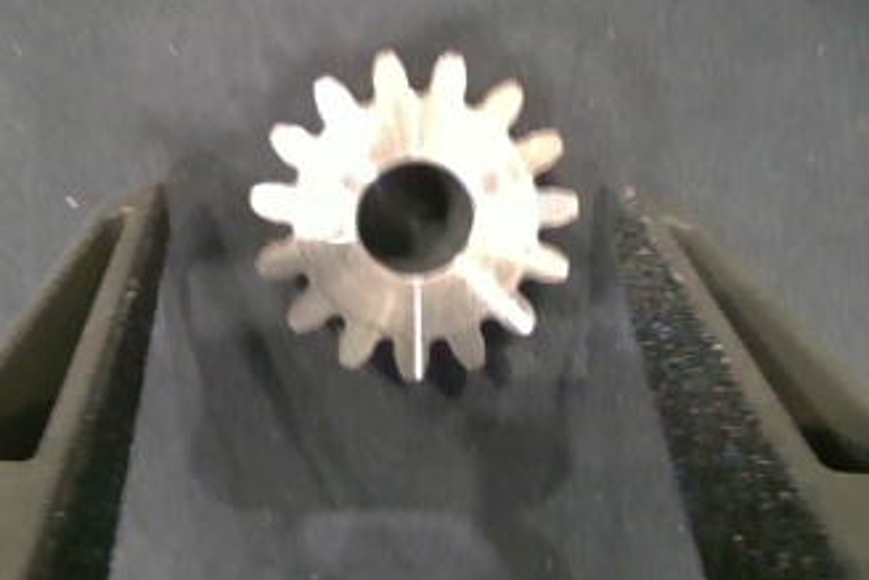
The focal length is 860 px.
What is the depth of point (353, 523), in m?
0.14
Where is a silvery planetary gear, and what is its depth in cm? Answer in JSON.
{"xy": [414, 210], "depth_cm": 12.9}
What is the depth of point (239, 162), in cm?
13.4
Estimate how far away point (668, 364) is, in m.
0.10
